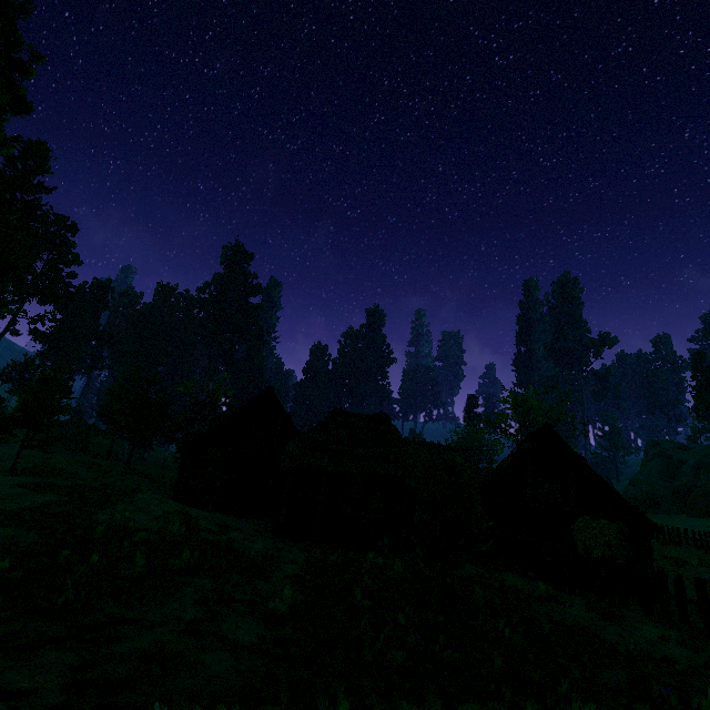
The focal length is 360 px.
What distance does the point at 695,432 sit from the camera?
7075cm

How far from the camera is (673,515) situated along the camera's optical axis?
47.8 metres

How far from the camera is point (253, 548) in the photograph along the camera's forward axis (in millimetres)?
12000

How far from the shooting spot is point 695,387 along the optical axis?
6359cm

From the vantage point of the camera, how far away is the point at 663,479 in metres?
58.7

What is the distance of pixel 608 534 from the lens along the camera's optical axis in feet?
57.6

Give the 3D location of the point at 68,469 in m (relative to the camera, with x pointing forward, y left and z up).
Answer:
(25.92, 20.94, -8.38)

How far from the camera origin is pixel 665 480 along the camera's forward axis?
58438 millimetres

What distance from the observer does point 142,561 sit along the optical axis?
8.03 meters

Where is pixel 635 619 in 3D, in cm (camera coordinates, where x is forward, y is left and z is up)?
(977, -771, -728)

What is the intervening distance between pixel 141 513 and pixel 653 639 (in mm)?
16170

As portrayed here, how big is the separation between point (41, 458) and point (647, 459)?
87309 millimetres

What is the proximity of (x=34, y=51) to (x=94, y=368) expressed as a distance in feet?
194

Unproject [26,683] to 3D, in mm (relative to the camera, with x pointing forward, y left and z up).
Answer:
(4320, 4003, -4003)

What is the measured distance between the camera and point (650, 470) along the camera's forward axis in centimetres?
6059

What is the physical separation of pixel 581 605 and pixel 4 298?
200 ft
